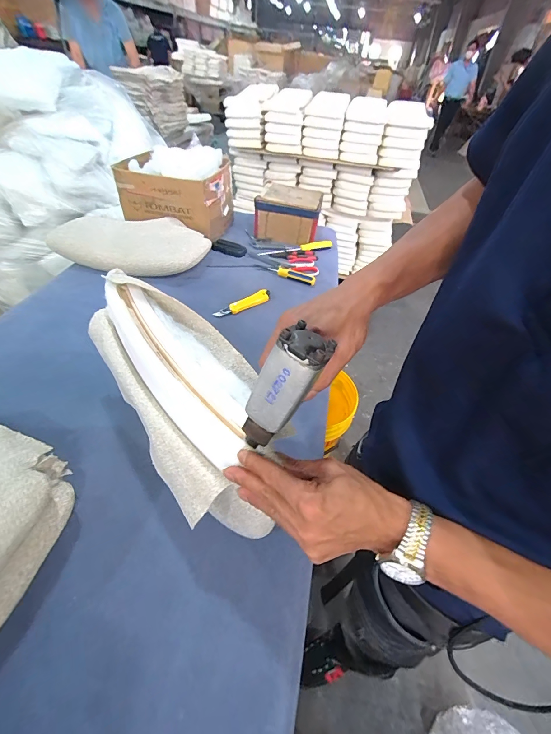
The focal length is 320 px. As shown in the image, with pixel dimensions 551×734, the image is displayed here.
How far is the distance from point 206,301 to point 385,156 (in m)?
1.518

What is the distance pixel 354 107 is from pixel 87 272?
1.723 m

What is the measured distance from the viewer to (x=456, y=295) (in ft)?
0.881

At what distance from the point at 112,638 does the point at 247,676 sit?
0.520 ft

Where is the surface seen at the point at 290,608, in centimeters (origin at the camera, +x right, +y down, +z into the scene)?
(1.9, 30.6, 40.3)

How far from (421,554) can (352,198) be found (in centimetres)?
209.3

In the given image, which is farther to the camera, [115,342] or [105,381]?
[105,381]

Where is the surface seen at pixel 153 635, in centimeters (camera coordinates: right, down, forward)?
(-14.0, 31.0, 36.7)

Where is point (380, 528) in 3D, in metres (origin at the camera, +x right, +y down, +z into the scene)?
(0.089, 0.137, 0.269)

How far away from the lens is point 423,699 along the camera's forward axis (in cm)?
87.6

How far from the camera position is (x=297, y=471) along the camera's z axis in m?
0.311

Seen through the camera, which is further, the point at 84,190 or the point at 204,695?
the point at 84,190

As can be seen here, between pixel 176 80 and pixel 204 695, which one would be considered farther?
pixel 176 80

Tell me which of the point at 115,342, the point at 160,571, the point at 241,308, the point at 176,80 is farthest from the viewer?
the point at 176,80

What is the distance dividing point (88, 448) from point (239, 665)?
367mm

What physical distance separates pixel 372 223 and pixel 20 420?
2.113m

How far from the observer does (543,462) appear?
19.6cm

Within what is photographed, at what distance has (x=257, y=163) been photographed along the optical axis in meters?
1.909

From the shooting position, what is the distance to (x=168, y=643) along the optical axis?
0.365 meters

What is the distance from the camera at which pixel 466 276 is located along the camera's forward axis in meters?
0.262

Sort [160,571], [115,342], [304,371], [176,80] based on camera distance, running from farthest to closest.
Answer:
[176,80]
[115,342]
[160,571]
[304,371]

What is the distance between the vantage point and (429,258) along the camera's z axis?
0.326 m

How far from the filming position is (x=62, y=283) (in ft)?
2.787
